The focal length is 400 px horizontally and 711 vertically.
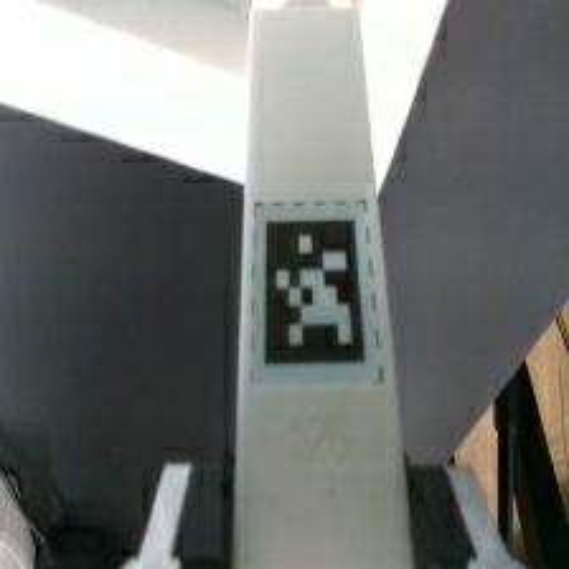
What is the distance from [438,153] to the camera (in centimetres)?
20.0

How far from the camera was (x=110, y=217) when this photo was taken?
21.2cm

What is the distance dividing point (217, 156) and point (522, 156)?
15.3 cm

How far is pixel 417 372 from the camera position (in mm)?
287

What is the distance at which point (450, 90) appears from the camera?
184 mm

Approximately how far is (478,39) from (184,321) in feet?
0.598

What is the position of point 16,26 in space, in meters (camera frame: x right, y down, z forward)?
(-0.091, -0.048, 0.134)

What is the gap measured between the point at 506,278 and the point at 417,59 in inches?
5.44

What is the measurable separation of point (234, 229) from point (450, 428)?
8.31 inches

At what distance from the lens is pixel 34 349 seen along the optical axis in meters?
0.261

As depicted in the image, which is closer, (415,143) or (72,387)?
(415,143)

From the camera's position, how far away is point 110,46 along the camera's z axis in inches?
5.41

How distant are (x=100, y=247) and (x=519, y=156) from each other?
222 mm

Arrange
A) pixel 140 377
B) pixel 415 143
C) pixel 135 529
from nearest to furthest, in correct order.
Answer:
pixel 415 143 → pixel 140 377 → pixel 135 529

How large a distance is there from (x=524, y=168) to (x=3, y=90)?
23.2 centimetres

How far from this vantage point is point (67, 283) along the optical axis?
23.4 cm

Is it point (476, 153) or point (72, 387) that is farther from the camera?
point (72, 387)

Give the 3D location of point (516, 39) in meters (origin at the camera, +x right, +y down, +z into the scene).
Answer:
(0.099, -0.059, 0.174)

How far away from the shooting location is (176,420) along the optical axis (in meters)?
0.306

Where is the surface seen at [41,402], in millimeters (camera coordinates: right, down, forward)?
(-178, 50, 291)

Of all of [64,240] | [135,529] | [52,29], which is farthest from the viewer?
[135,529]

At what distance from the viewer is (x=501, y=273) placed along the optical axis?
0.242 meters

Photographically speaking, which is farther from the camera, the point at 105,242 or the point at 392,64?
the point at 105,242
